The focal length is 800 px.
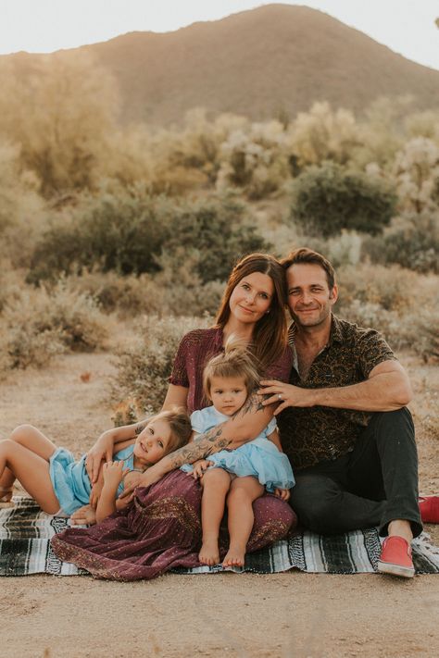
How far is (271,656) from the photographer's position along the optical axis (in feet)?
9.77

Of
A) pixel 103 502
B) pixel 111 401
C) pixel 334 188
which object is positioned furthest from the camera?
pixel 334 188

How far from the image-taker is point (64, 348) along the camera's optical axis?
9859 millimetres

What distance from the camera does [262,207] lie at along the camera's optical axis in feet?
88.3

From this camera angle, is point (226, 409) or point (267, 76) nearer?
point (226, 409)

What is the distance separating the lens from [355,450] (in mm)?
4383

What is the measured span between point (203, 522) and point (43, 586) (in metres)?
0.82

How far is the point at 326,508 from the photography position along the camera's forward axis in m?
4.18

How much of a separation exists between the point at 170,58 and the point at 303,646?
72.7 m

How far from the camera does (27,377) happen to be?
8992mm

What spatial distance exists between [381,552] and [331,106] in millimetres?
58794

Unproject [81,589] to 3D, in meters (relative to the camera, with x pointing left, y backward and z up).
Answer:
(0.63, -3.64, -1.20)

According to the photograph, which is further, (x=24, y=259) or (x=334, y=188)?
(x=334, y=188)

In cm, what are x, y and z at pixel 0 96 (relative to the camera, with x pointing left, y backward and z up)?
(663, -2408, 703)

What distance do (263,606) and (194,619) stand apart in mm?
322

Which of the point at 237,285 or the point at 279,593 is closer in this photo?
the point at 279,593

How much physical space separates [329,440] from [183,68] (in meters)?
68.6

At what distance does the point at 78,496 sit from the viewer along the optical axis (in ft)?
15.1

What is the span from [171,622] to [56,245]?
470 inches

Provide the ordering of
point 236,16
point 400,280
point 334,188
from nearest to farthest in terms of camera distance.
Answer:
point 400,280, point 334,188, point 236,16

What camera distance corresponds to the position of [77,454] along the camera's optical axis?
6227mm

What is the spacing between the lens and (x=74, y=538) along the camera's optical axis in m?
4.07

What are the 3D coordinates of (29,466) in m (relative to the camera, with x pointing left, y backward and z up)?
(1.08, -4.52, -0.78)
